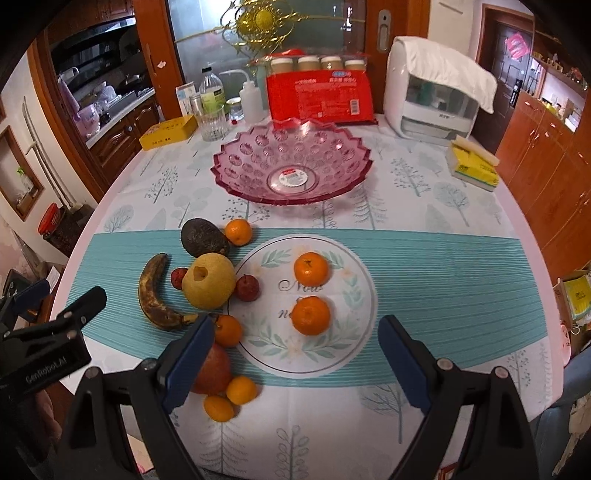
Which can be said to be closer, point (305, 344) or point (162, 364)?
point (162, 364)

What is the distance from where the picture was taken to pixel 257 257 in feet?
1.073

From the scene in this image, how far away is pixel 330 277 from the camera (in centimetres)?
30.5

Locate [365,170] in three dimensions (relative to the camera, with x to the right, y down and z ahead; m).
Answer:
(0.107, -0.131, 0.325)

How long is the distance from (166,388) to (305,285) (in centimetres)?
23.3

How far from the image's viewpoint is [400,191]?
396mm

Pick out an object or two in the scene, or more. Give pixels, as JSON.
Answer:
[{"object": "faceted pink glass bowl", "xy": [291, 162]}]

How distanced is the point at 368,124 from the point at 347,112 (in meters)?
0.093

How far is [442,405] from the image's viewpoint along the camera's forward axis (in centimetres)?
5.0

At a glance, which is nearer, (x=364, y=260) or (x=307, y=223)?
(x=364, y=260)

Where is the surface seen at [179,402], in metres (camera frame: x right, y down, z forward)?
(-0.046, 0.059, 0.066)

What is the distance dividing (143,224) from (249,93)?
44.3 centimetres

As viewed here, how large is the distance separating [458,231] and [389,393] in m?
0.308

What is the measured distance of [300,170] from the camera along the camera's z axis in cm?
42.7

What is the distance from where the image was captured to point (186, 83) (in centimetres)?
54.5

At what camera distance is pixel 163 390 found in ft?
0.197

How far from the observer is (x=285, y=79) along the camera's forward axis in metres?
0.422

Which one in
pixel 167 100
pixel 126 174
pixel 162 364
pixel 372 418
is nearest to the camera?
pixel 162 364
